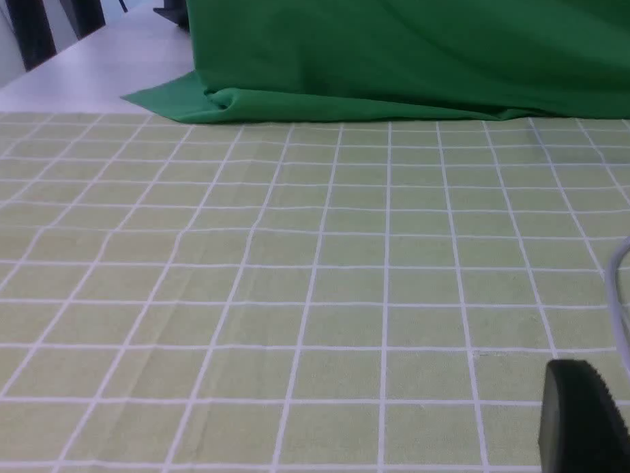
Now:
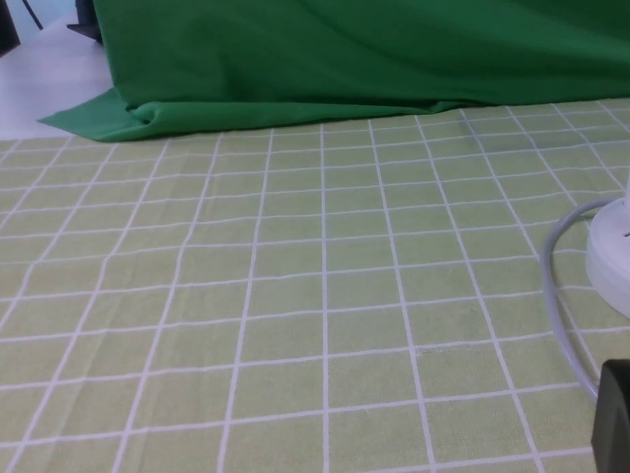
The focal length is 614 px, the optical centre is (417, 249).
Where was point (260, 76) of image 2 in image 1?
[335, 71]
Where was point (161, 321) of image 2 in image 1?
[229, 298]
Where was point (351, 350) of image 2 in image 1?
[409, 345]
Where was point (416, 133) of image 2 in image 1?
[483, 138]
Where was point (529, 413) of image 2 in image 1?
hidden
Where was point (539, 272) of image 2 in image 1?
[602, 287]
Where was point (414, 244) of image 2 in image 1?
[477, 247]
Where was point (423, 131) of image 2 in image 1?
[490, 137]
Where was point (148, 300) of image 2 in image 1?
[217, 277]
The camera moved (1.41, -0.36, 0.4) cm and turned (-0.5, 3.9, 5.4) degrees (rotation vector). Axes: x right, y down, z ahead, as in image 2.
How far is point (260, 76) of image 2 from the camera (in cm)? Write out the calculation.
In image 1: (335, 71)
Lens distortion: small
Corrected for the turn = (335, 71) rotated by (0.5, -3.9, -5.4) degrees = (275, 74)
Disparity in x = 275 - 260 = 15 px
Pixels from centre = 275 - 417 = -142 px
Depth = (focal length · move right - pixels from centre · move ahead) / disparity = (614 · 1.41 - (-142) · 0.4) / 15 = (865.74 - (-56.8)) / 15 = 922.54 / 15 = 61.5 cm
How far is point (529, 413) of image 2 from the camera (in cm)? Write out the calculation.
In image 1: hidden, so can't triangulate
Estimated depth ≈ 30.1 cm
